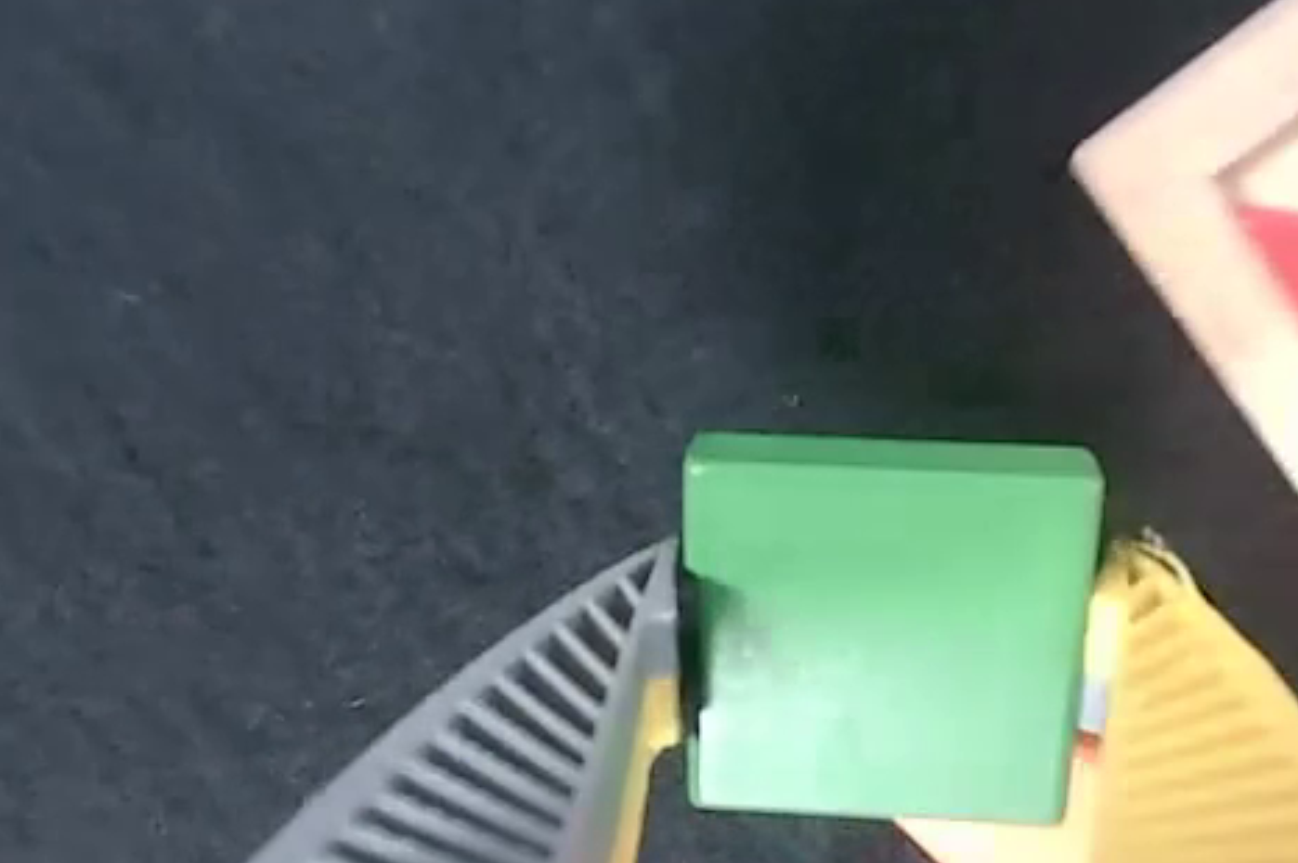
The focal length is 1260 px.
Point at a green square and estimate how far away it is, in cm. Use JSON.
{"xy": [887, 613], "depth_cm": 12.2}
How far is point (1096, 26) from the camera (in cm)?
13.3
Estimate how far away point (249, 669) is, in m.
0.17
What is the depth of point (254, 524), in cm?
16.5
